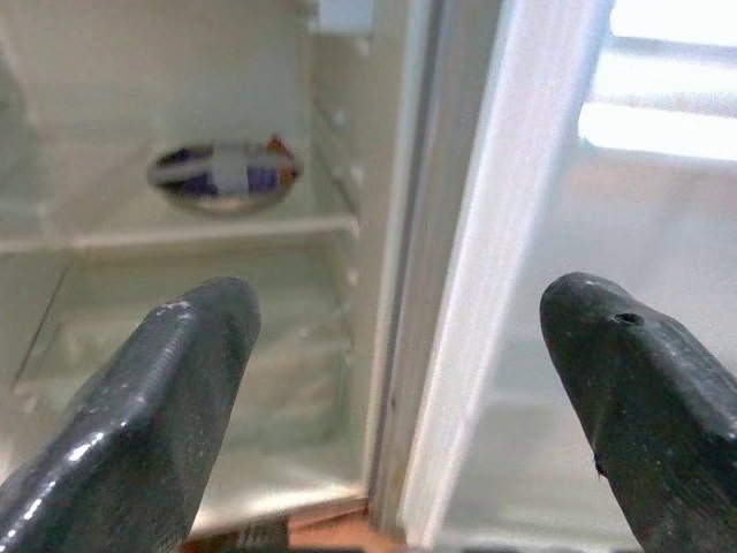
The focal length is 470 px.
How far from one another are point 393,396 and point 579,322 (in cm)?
46.5

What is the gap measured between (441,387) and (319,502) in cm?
33.3

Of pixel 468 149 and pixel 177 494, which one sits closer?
pixel 177 494

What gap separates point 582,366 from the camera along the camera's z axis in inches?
3.43

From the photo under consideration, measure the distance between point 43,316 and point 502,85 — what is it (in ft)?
1.772

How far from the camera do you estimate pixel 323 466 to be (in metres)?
0.670

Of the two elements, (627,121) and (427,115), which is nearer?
(627,121)

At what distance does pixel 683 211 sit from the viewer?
0.239 meters

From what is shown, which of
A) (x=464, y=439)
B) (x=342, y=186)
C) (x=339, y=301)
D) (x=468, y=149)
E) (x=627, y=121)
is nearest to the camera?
(x=627, y=121)

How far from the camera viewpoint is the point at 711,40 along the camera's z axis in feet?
0.641

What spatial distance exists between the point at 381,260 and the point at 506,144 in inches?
6.92

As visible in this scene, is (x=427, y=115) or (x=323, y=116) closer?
(x=427, y=115)

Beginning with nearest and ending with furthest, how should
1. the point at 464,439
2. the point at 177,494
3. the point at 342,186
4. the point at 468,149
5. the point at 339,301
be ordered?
the point at 177,494, the point at 468,149, the point at 464,439, the point at 342,186, the point at 339,301

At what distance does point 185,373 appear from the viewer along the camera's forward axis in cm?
6.7

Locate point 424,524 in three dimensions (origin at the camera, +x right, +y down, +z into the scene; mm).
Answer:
(60, 282, 537)

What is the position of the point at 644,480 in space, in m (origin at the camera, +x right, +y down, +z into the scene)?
(0.041, 0.030, 0.070)

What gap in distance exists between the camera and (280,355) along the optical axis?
1.925 ft

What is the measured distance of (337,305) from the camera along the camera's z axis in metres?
0.633

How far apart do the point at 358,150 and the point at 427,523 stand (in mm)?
414

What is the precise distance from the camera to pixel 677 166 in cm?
22.5

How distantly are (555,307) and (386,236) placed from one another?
325 millimetres

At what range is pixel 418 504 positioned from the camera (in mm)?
541

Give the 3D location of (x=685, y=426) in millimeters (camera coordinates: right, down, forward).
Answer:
(41, 19, 61)
